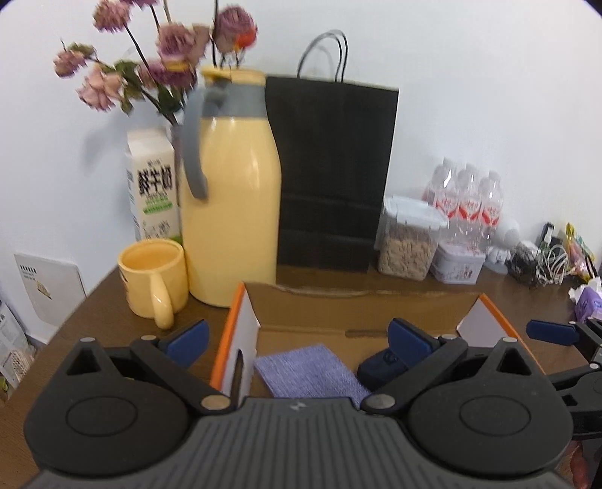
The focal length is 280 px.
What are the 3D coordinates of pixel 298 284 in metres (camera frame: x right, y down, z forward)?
(0.000, 0.055, 0.466)

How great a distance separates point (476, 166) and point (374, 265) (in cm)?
33.8

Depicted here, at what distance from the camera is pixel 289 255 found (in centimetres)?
50.9

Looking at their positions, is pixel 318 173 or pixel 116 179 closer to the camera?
pixel 318 173

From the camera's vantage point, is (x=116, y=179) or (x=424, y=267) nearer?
(x=424, y=267)

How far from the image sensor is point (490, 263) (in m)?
0.58

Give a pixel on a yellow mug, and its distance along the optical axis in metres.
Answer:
(152, 277), 0.305 metres

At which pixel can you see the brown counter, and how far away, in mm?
(94, 312), 325 mm

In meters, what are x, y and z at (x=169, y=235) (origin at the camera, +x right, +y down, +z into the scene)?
(-0.223, -0.027, 0.450)

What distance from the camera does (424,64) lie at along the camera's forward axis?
1.436 feet

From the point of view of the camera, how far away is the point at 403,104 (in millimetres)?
483

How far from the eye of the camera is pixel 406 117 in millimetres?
494

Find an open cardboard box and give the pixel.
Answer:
(241, 320)

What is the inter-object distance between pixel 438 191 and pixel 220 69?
0.47m

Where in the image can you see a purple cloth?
(310, 371)

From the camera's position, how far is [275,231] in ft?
1.30

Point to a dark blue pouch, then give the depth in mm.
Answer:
[378,367], 265 mm

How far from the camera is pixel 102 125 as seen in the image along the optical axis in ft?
1.66

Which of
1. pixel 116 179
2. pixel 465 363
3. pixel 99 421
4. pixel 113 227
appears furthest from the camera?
pixel 113 227

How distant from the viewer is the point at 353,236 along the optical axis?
489mm

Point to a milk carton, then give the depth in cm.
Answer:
(152, 184), 39.6 cm

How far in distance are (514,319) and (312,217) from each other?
0.43 meters

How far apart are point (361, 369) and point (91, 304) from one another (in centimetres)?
39.3
